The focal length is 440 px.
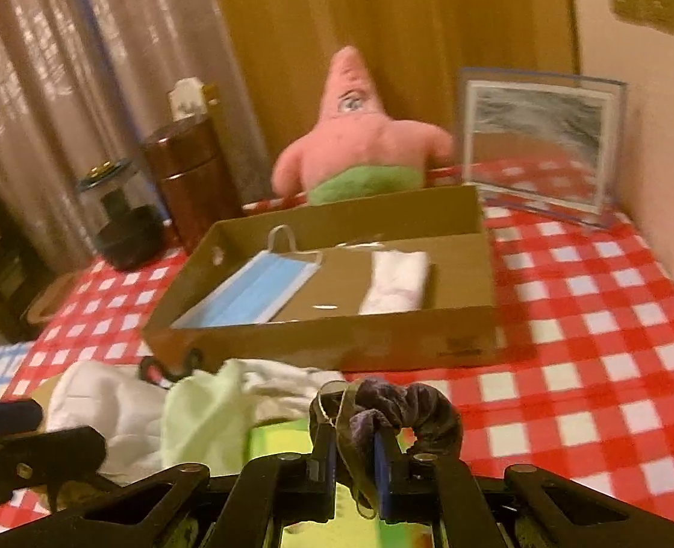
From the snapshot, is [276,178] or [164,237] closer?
[276,178]

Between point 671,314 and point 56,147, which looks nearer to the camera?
point 671,314

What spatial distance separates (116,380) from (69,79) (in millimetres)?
1740

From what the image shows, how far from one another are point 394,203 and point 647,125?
314 mm

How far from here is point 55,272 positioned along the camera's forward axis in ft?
6.909

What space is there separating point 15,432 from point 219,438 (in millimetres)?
124

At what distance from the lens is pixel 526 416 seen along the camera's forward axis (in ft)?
1.013

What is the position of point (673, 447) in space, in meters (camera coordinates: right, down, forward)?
(0.245, 0.118, 0.243)

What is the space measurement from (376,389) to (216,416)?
17.1 cm

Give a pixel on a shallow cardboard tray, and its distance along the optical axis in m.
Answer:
(330, 340), 0.371 m

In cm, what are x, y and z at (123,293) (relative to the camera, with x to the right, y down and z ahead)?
(-32.5, 2.3, 63.3)

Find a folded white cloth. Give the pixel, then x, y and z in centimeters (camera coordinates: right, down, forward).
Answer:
[394, 273], at (5.8, -0.1, 45.9)

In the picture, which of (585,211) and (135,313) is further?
(135,313)

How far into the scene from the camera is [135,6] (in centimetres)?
132.0

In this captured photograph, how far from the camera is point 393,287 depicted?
0.441m

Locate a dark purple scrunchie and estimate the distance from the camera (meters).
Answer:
(415, 406), 0.122 meters

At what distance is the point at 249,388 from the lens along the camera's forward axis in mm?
316

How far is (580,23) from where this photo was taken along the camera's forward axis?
51.1 centimetres

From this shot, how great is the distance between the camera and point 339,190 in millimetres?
559

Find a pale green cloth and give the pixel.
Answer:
(205, 418)

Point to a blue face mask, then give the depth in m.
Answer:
[259,291], 0.527 m

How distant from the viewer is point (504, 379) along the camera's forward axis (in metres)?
0.343
